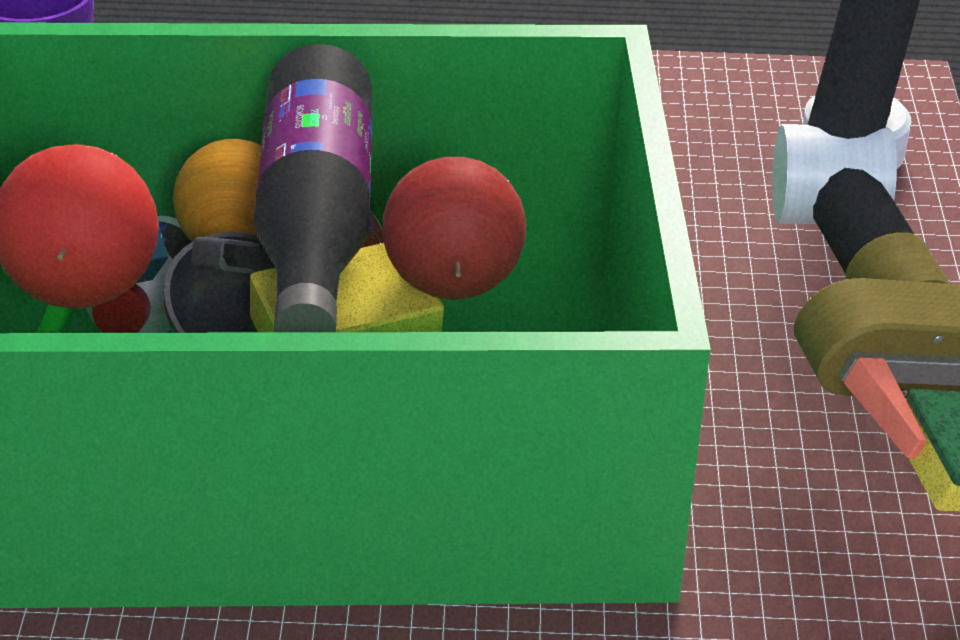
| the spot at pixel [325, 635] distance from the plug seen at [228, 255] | 20.4 centimeters |
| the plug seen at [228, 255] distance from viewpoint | 104.7 centimeters |
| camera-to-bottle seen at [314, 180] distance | 101.7 centimeters |
